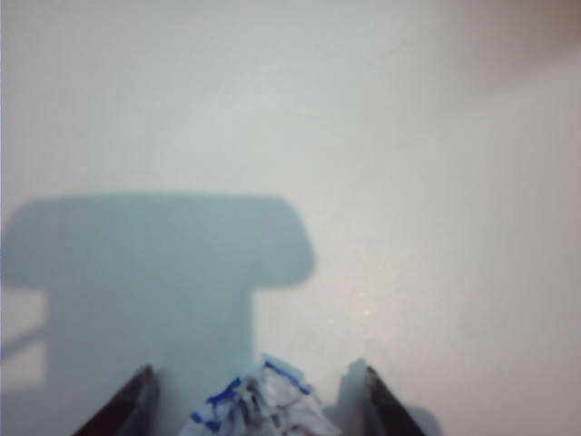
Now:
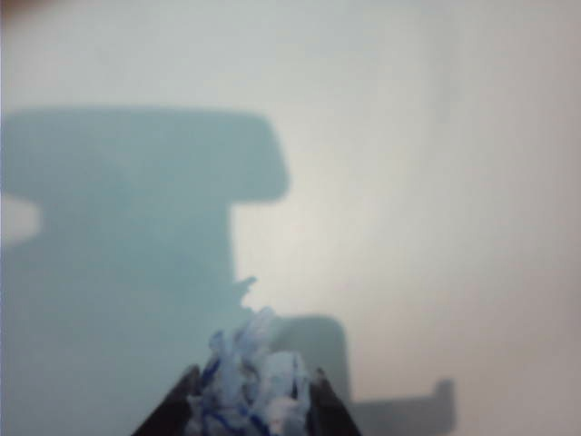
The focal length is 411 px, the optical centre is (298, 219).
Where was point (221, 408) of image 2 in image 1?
moved
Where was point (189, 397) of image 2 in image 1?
on the gripper
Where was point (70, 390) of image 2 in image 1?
out of view
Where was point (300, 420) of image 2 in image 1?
moved
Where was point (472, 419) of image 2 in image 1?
out of view
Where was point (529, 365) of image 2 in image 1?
out of view
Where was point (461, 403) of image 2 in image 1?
out of view
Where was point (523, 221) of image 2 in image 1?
out of view
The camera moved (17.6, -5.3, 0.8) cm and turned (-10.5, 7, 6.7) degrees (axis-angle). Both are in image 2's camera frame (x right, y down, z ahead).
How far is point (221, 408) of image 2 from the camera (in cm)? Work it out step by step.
In image 1: it moved, so can't triangulate
Depth by eye ≈ 8.8 cm
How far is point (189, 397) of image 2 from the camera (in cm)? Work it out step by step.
In image 1: it moves with the camera, so can't triangulate
Depth by eye ≈ 8.4 cm
